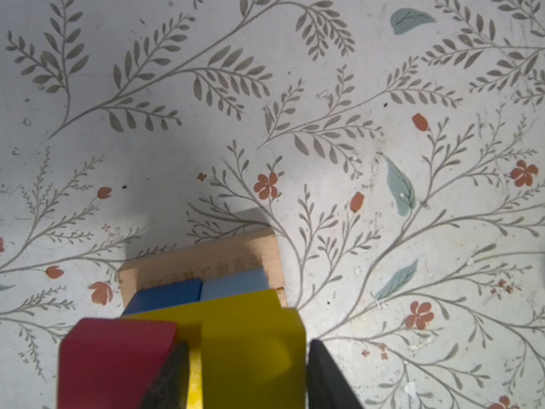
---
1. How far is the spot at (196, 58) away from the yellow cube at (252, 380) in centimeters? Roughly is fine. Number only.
13
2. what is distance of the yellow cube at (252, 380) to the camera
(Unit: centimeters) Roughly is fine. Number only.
9
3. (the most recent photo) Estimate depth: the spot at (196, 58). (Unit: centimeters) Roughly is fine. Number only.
15
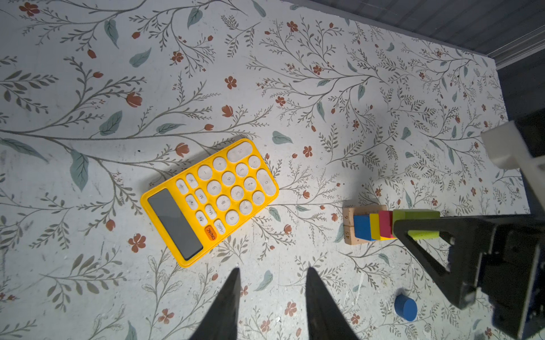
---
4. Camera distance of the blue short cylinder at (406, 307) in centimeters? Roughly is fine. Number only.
29
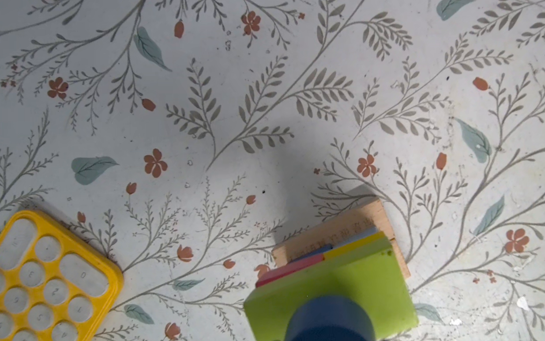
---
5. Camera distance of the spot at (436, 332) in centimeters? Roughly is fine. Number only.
18
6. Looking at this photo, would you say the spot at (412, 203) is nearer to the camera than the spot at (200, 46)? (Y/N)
Y
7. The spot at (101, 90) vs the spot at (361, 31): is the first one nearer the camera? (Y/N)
N
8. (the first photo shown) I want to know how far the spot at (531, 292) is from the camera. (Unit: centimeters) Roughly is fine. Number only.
19
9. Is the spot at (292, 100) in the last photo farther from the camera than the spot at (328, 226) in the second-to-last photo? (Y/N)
N
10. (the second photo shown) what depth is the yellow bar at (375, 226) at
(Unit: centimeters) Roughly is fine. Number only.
25
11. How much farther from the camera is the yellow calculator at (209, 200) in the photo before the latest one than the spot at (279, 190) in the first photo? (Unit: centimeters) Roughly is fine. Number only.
6
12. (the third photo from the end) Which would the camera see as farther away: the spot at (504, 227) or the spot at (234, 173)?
spot at (504, 227)
